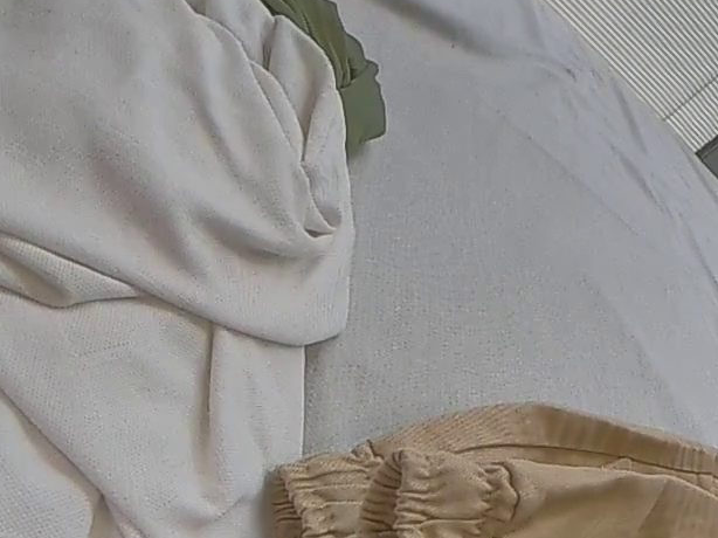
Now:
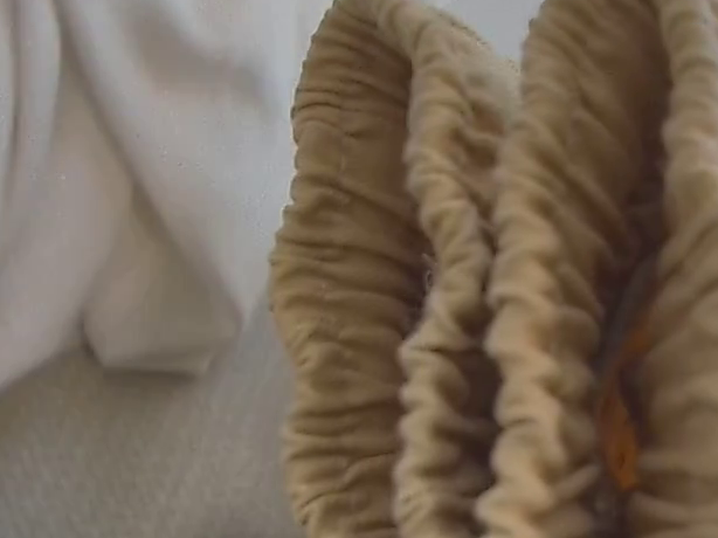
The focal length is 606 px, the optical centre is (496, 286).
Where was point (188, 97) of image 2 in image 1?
[231, 504]
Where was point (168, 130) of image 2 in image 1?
[228, 527]
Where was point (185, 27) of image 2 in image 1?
[218, 474]
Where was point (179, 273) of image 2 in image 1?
out of view
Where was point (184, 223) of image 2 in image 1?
out of view
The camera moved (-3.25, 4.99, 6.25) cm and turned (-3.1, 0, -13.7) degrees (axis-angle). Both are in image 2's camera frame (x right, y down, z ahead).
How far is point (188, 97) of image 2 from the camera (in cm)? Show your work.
Same point in image 1: (231, 504)
Lens distortion: too large to triangulate
Depth: about 6.7 cm
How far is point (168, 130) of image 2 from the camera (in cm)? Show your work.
Same point in image 1: (228, 527)
Lens distortion: too large to triangulate
Depth: about 6.4 cm
